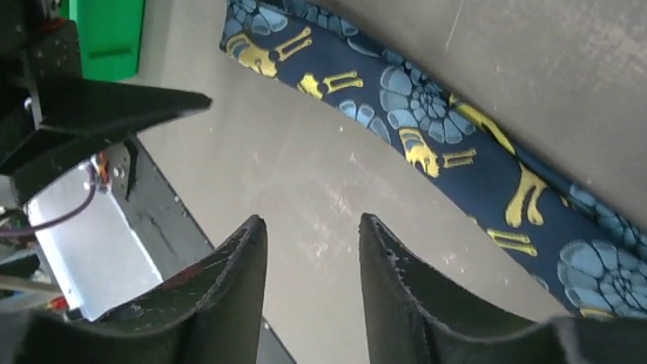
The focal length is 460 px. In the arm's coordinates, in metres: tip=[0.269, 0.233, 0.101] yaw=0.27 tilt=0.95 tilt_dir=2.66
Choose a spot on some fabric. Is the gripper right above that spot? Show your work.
Fabric: at (595, 262)
Where the gripper would land: (432, 176)
Offset right in the image ≈ 0.066 m
Offset up in the image ≈ -0.017 m
Image right, in the arm's axes = (cos(yaw), sin(yaw)) = (cos(0.27), sin(0.27)) = (0.964, 0.267)
Image up, in the arm's axes = (-sin(yaw), cos(yaw)) = (-0.267, 0.964)
Move = offset right × image right + offset up × image up = 0.066 × (0.964, 0.267) + (-0.017) × (-0.267, 0.964) = (0.068, 0.001) m
New position = tip + move = (0.269, 0.233) + (0.068, 0.001) = (0.337, 0.234) m
Distance to move = √(0.068² + 0.001²) = 0.068 m
Lined up (within 0.02 m)? 0.068 ≥ 0.02, so no
